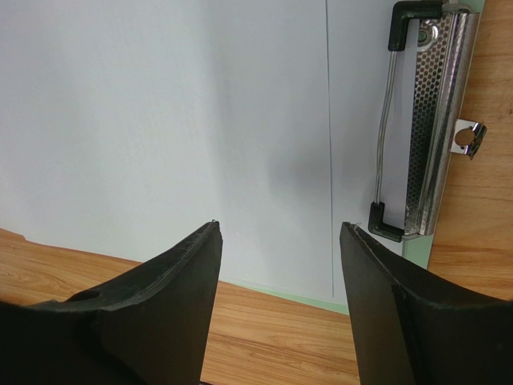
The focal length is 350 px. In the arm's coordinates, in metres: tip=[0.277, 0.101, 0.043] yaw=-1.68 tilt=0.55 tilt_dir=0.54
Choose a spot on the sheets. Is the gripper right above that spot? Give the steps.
Sheets: at (144, 120)
Going straight down, the gripper lands at: (299, 201)
Error right in the image ≈ -0.088 m
Error up in the image ≈ 0.035 m
Image right, in the arm's axes = (cos(yaw), sin(yaw)) = (cos(-1.68), sin(-1.68)) = (-0.109, -0.994)
Image up, in the arm's axes = (-sin(yaw), cos(yaw)) = (0.994, -0.109)
Move = error right × image right + error up × image up = -0.088 × (-0.109, -0.994) + 0.035 × (0.994, -0.109) = (0.044, 0.084) m
Goal = tip + move = (0.277, 0.101) + (0.044, 0.084) = (0.321, 0.185) m
Length of the move = √(0.044² + 0.084²) = 0.095 m
Lined up (within 0.02 m)? 0.095 ≥ 0.02, so no
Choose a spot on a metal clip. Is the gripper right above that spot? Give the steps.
Metal clip: at (425, 120)
Going straight down, the gripper lands at: (299, 201)
Error right in the image ≈ 0.052 m
Error up in the image ≈ 0.047 m
Image right, in the arm's axes = (cos(yaw), sin(yaw)) = (cos(-1.68), sin(-1.68)) = (-0.109, -0.994)
Image up, in the arm's axes = (-sin(yaw), cos(yaw)) = (0.994, -0.109)
Move = error right × image right + error up × image up = 0.052 × (-0.109, -0.994) + 0.047 × (0.994, -0.109) = (0.041, -0.057) m
Goal = tip + move = (0.277, 0.101) + (0.041, -0.057) = (0.318, 0.044) m
Length of the move = √(0.041² + (-0.057)²) = 0.070 m
Lined up (within 0.02 m)? 0.070 ≥ 0.02, so no
